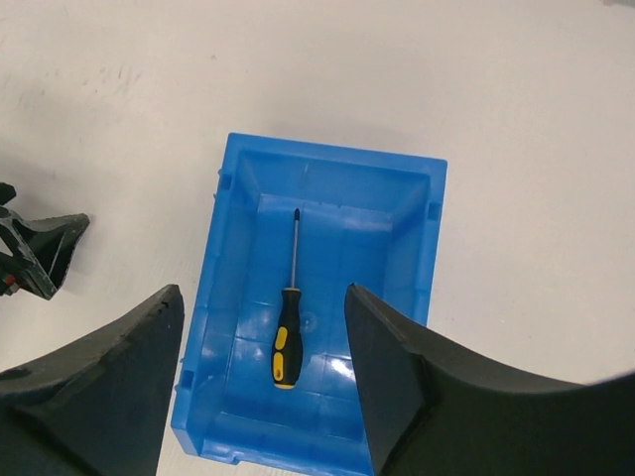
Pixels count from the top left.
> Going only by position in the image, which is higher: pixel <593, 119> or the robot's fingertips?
pixel <593, 119>
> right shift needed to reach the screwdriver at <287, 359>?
yes
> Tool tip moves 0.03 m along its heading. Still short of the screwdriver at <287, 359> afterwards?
yes
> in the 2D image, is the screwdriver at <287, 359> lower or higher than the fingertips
lower
